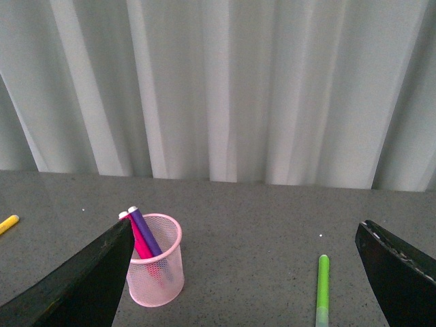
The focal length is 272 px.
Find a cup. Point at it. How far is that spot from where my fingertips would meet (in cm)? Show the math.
Where the fingertips would meet: at (239, 227), depth ≈ 10.0 cm
Cup: at (158, 273), depth ≈ 33.9 cm
Forward = object depth - fingertip depth = 33.9 - 10.0 = 23.9 cm
Right of the fingertips ≈ -8.3 cm
Down from the fingertips ≈ 11.1 cm
Total distance = √(forward² + right² + down²) = √(23.9² + (-8.3)² + 11.1²) = 27.6 cm
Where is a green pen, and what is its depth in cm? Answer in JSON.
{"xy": [322, 289], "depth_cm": 37.9}
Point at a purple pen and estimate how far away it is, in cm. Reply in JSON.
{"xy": [146, 231], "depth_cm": 36.7}
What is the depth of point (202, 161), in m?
0.695
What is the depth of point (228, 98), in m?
0.538
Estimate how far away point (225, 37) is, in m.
0.481
